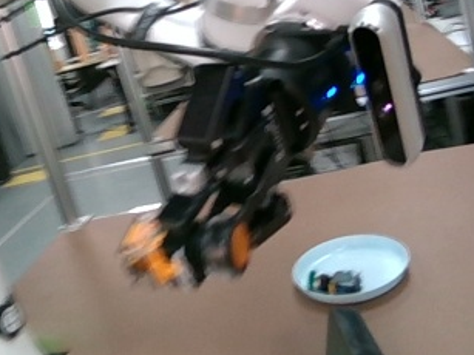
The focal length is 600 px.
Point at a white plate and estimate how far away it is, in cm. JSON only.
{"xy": [372, 255], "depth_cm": 98.0}
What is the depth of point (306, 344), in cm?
83.0
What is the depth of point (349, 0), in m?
0.456
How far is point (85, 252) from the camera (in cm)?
138.7
